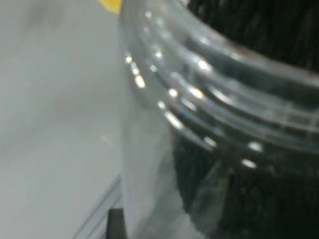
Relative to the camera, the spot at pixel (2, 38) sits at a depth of 1.82 m.
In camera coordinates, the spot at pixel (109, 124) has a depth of 1.20 m.
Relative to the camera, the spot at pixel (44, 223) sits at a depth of 1.14 m.
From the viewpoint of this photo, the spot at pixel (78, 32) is 1.53 m away.
